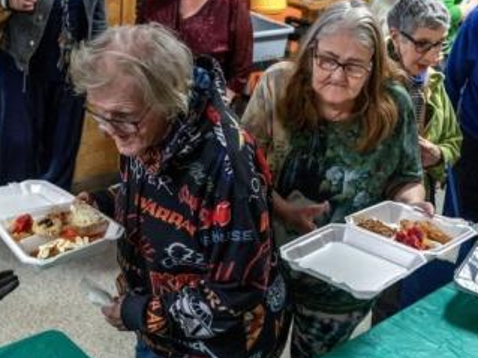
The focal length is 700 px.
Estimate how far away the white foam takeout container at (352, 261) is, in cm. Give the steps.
Edge pixels: (279, 249), (424, 262)
Real size ≈ 37.9 cm
Apparent size = sqrt((424 - 279)^2 + (262 - 249)^2) = 146 px
Depth = focal length * real size / apparent size = 700 * 37.9 / 146 = 181.7 cm
